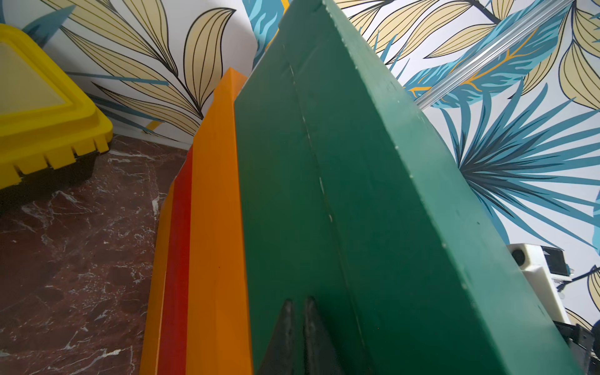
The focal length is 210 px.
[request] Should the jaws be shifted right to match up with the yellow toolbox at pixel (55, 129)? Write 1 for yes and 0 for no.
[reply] 0
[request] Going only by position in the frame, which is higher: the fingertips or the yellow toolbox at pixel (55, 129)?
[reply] The yellow toolbox at pixel (55, 129).
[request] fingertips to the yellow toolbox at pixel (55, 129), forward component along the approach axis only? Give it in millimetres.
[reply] Approximately 201 millimetres.
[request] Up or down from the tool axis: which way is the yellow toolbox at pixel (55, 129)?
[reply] Up.
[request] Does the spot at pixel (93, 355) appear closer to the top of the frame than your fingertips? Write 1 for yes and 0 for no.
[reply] 0.
